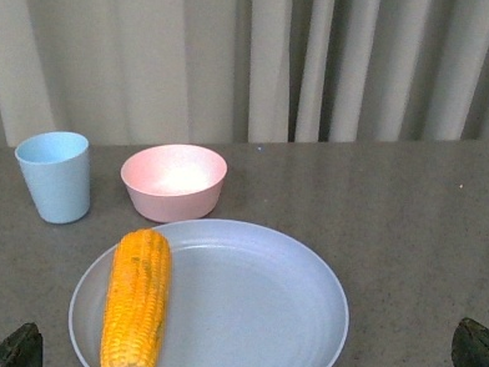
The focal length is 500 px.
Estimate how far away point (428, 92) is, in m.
0.721
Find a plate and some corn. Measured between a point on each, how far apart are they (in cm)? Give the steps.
Plate: at (258, 310), depth: about 42.8 cm
Corn: at (134, 320), depth: about 36.2 cm
Difference in the image plane: about 9.8 cm
Depth difference = 42.8 - 36.2 = 6.6 cm
Distance = sqrt(difference in the image plane^2 + depth difference^2) = sqrt(9.8^2 + 6.6^2) = 11.8 cm
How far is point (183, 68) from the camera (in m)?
0.650
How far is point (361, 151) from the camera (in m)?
0.699
